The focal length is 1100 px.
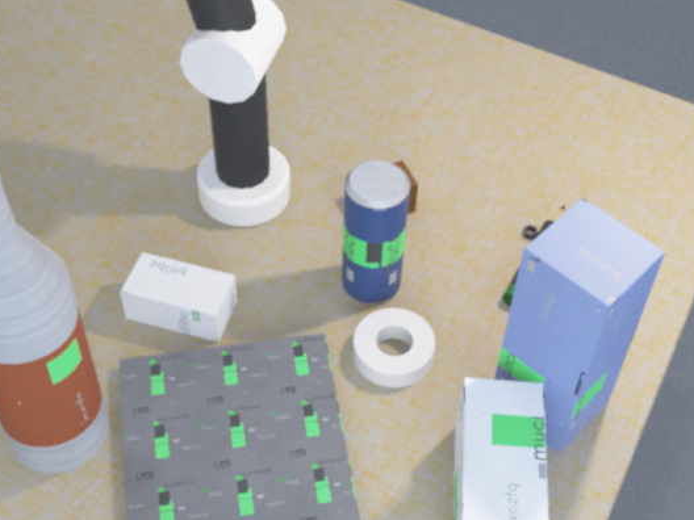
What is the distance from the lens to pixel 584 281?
740 millimetres

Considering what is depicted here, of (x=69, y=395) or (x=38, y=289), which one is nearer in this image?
(x=38, y=289)

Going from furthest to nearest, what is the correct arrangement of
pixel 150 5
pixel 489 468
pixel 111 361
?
pixel 150 5, pixel 111 361, pixel 489 468

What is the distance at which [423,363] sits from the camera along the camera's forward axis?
0.911 m

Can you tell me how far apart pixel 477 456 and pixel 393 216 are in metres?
0.208

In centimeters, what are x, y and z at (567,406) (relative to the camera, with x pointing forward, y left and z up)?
(83.1, -16.8, -11.2)

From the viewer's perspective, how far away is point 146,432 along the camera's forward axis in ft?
2.872

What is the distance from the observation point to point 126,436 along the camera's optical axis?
873 millimetres

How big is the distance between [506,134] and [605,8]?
1.644 m

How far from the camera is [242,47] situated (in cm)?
87.1

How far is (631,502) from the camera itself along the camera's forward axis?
178.2cm

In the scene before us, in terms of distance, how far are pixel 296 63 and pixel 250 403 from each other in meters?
0.432

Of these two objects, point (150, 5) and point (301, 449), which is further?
point (150, 5)

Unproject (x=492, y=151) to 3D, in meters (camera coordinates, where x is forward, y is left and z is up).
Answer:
(1.099, -0.146, 0.109)

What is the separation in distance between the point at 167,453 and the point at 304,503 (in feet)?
0.377

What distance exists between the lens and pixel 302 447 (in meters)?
0.869

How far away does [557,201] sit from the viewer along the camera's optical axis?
1.057 m

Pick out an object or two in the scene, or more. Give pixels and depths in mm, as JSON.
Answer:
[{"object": "box", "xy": [179, 297], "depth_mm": 925}]
